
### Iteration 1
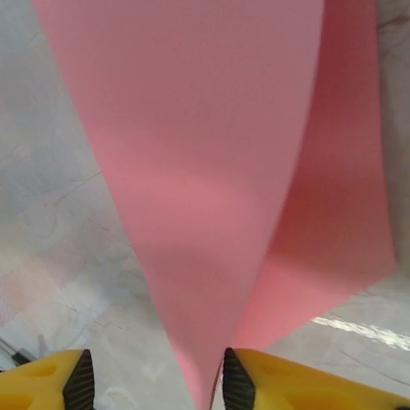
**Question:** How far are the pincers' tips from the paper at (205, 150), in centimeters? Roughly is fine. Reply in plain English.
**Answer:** Distance from the claw tips to the paper at (205, 150) is estimated at 6cm.


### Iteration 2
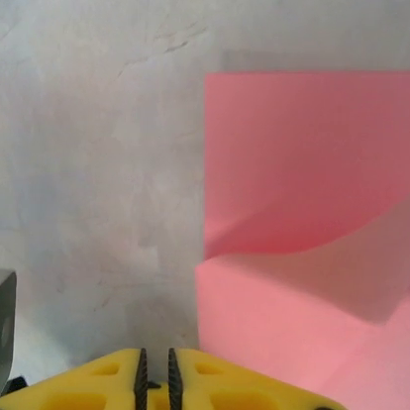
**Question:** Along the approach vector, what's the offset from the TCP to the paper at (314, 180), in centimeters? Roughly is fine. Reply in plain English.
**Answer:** The fingertips would come level with the paper at (314, 180) after a forward move of 3cm.

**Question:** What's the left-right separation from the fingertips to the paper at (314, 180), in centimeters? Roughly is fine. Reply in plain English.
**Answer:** The lateral move that lines the hand up with the paper at (314, 180) is 4cm to the right.


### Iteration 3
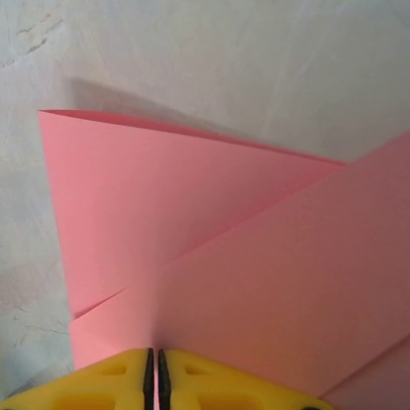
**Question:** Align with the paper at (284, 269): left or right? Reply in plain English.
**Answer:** The paper at (284, 269) lies to the gripper's right.


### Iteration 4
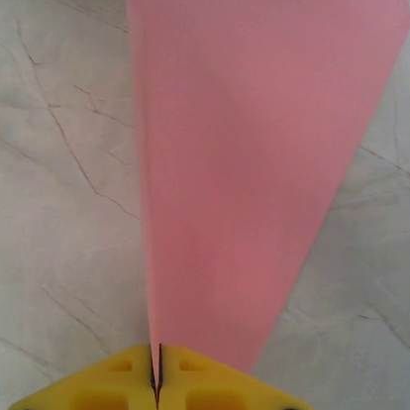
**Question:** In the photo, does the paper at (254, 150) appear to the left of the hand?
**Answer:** no


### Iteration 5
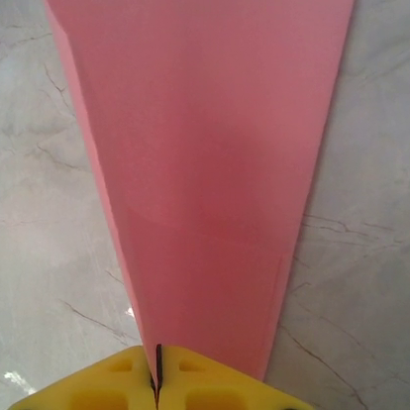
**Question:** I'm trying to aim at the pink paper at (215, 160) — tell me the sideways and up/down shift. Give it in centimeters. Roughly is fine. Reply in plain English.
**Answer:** The end effector points straight at the pink paper at (215, 160) after shifting 2cm to the right and 4cm up.

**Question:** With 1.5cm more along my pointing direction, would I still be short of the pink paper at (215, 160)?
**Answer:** yes


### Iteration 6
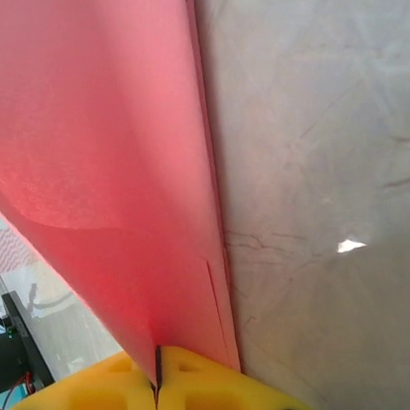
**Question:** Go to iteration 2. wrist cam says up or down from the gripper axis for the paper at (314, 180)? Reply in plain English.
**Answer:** To aim directly at the paper at (314, 180), the end effector must shift, in its own camera frame, up.

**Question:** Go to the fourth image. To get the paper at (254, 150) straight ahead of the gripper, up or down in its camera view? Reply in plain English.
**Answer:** In image space, the end effector points at the paper at (254, 150) after moving up.

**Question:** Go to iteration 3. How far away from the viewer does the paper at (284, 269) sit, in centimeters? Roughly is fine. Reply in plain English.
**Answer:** The estimated depth of the paper at (284, 269) from the camera is 6cm.

